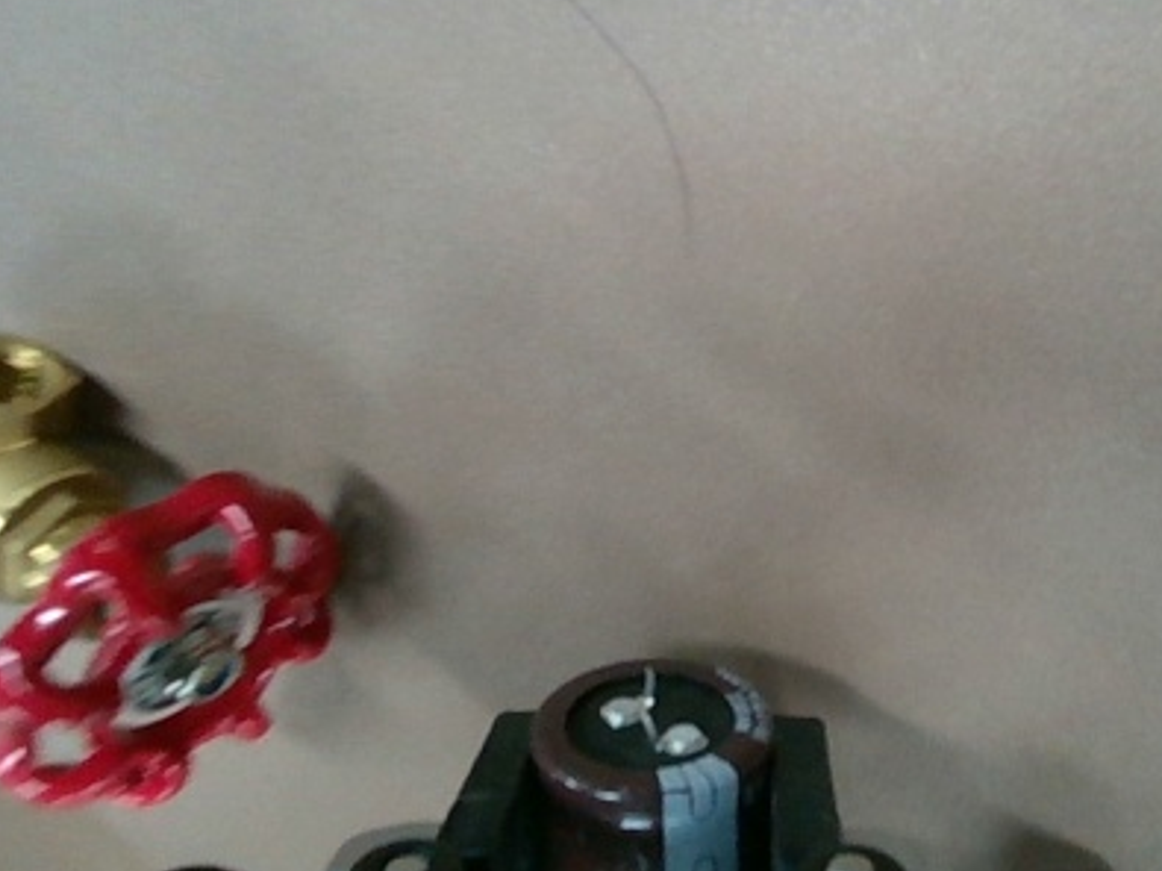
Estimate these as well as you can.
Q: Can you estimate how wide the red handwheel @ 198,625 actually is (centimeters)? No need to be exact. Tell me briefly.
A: The real width of the red handwheel @ 198,625 is roughly 5 centimeters.
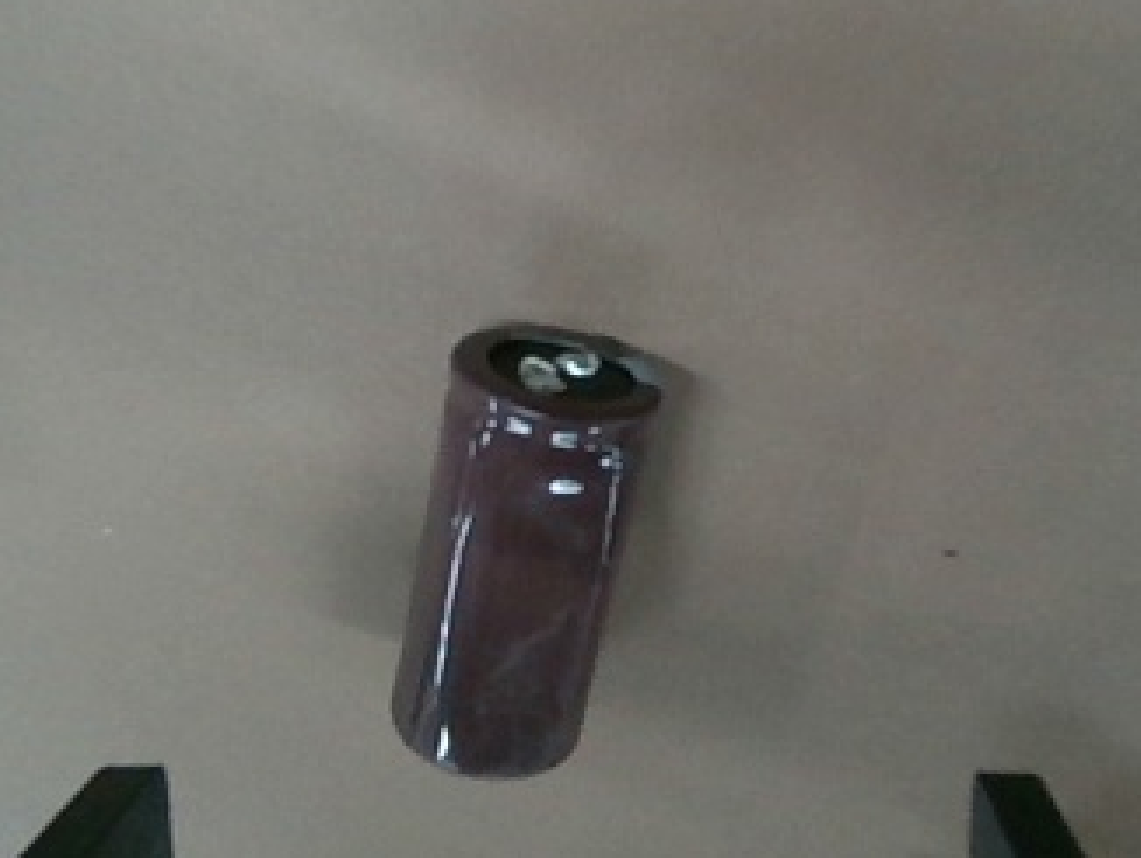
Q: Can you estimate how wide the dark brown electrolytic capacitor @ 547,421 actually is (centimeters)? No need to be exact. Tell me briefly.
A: The real width of the dark brown electrolytic capacitor @ 547,421 is roughly 3 centimeters.
